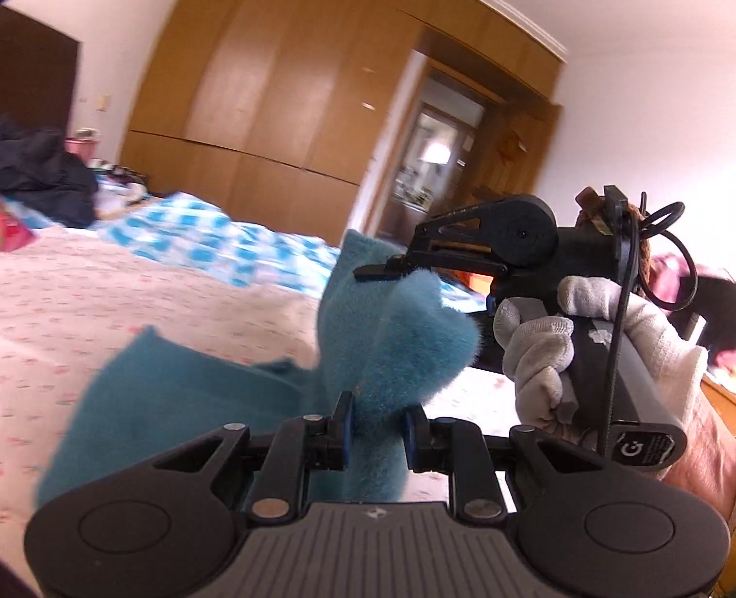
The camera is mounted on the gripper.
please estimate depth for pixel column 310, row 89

196.5 cm

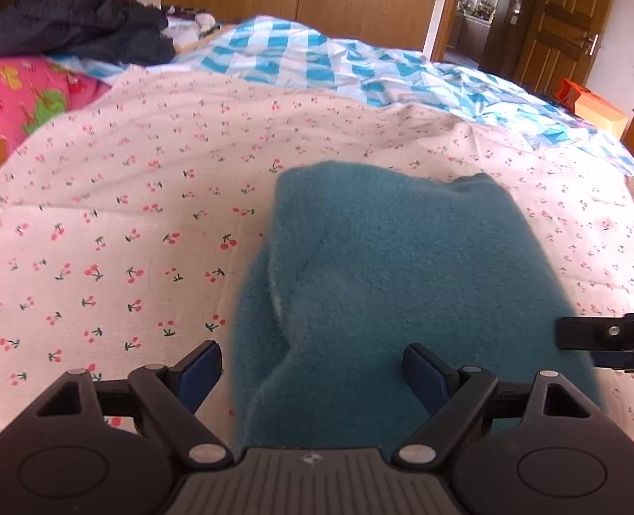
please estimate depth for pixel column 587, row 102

89.5 cm

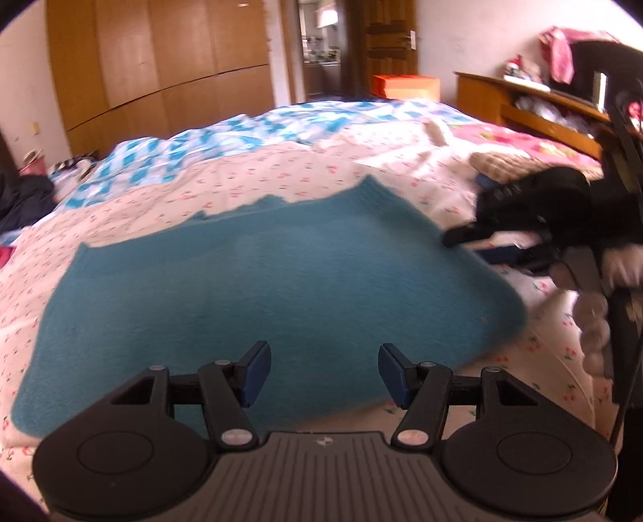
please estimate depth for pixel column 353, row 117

69.1 cm

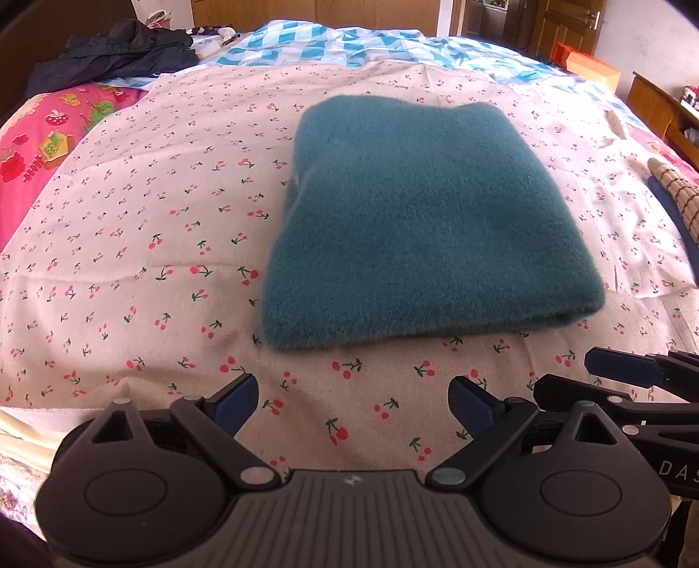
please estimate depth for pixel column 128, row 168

31.1 cm

